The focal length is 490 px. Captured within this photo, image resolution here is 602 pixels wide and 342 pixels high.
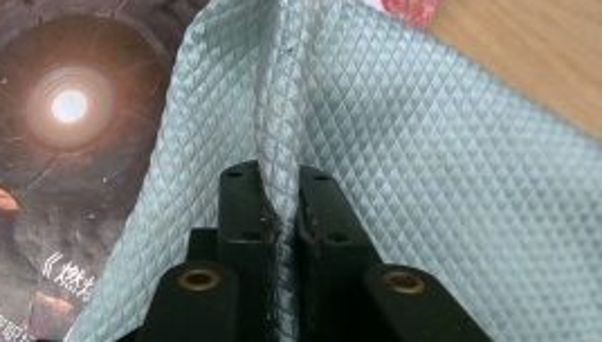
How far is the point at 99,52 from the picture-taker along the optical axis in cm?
12.5

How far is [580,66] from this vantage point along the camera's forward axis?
150mm

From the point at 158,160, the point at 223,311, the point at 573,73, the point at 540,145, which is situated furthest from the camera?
the point at 573,73

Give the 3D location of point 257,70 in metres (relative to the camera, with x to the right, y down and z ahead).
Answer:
(-0.010, -0.021, 0.105)

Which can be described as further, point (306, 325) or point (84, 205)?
point (84, 205)

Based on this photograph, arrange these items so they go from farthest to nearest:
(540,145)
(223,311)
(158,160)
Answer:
1. (540,145)
2. (158,160)
3. (223,311)

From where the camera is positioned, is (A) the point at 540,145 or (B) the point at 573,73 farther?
(B) the point at 573,73

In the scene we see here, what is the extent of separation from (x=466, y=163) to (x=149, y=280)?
0.241 ft

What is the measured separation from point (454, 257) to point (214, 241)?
5.3 centimetres

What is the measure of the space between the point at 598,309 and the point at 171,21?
4.82 inches

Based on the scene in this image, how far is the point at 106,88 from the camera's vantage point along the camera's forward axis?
0.123m

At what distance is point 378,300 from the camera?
0.219ft

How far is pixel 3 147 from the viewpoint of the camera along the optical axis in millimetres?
114

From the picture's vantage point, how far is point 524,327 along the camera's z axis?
0.107m

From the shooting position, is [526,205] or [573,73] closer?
[526,205]

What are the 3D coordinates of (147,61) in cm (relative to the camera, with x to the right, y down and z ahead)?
(-4.1, -2.9, 12.6)

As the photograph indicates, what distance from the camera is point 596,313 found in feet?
0.370

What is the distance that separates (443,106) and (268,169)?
1.89 inches

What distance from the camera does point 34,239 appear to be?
0.364 feet

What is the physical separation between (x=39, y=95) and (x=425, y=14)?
10.9 centimetres

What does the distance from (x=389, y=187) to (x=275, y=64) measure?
0.120 ft

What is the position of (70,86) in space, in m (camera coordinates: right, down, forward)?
(-0.060, -0.022, 0.121)

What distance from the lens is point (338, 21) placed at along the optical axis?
11.7 centimetres
